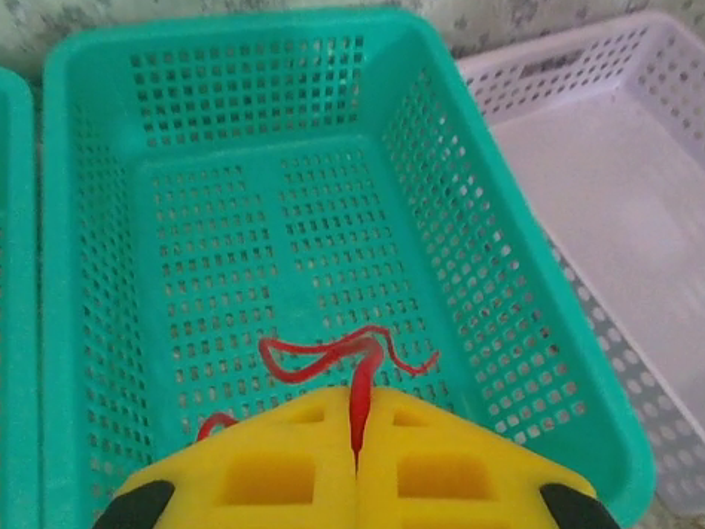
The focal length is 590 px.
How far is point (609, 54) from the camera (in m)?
0.52
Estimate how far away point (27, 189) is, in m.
0.30
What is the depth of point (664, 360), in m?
0.41
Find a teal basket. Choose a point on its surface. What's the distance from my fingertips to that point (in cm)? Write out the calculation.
Where the fingertips would meet: at (356, 423), depth ≈ 9.3 cm
Teal basket: at (292, 177), depth ≈ 45.6 cm
Forward = object depth - fingertip depth = 45.6 - 9.3 = 36.3 cm
Right of the fingertips ≈ -4.5 cm
Down from the fingertips ≈ -5.6 cm
Distance = sqrt(forward^2 + right^2 + down^2) = sqrt(36.3^2 + (-4.5)^2 + (-5.6)^2) = 37.0 cm
